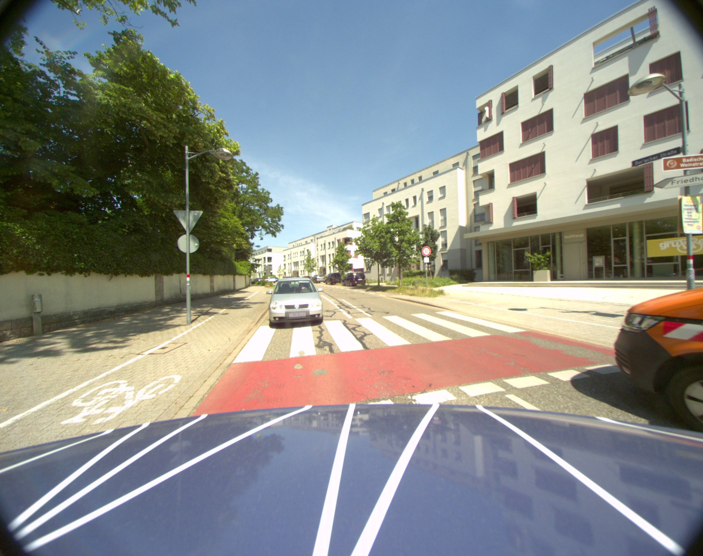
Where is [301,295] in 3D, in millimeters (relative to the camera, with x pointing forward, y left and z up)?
(7913, 1644, -479)

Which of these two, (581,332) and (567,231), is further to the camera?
(567,231)

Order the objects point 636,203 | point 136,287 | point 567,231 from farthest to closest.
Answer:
1. point 567,231
2. point 636,203
3. point 136,287

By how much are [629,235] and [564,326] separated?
14.4 m

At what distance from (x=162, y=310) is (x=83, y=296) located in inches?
130

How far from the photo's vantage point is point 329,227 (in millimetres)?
64774

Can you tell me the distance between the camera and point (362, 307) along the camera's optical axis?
11869mm

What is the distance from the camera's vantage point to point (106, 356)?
537 cm

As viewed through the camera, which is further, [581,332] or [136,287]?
[136,287]

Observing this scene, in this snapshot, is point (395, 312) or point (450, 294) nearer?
point (395, 312)

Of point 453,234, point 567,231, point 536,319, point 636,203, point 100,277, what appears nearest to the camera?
point 536,319

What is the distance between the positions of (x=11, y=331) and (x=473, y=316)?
1297 cm

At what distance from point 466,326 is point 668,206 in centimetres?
1511

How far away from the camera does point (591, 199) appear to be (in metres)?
18.3

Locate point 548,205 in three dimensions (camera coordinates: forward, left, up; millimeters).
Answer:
(17991, -14237, 5488)

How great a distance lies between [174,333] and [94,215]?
6.12 m

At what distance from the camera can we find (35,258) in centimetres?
651

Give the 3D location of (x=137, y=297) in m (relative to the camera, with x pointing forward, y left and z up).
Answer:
(10.16, 8.87, -0.67)

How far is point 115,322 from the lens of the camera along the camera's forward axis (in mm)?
8860

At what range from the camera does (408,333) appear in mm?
6726

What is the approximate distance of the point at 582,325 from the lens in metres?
6.81

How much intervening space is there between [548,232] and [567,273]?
10.4ft

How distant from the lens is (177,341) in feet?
21.1
